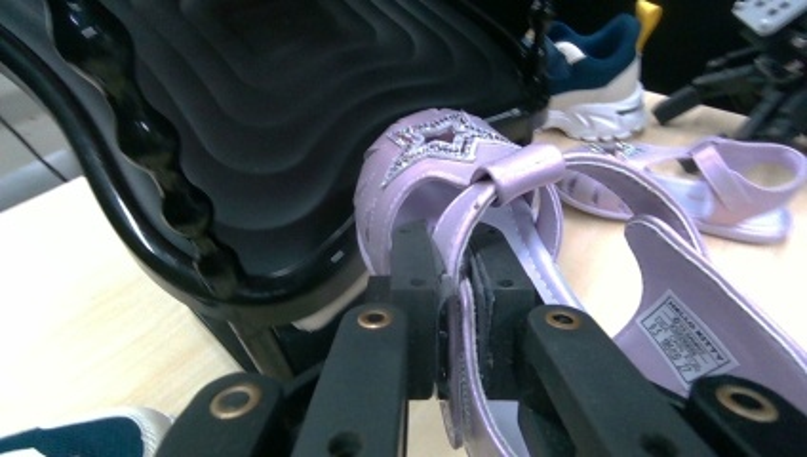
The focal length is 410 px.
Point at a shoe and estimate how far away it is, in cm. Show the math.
Location: (594, 109)
Endpoints: (593, 35), (593, 139)
Size in pixels = 139 - 35 = 104 px
Actual size: about 10.1 cm
Depth = focal length * actual size / size in pixels = 410 * 10.1 / 104 = 39.8 cm
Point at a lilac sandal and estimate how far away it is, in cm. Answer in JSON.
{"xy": [735, 206], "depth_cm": 29.7}
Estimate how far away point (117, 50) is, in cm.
10.2
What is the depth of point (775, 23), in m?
0.322
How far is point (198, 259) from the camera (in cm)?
15.3
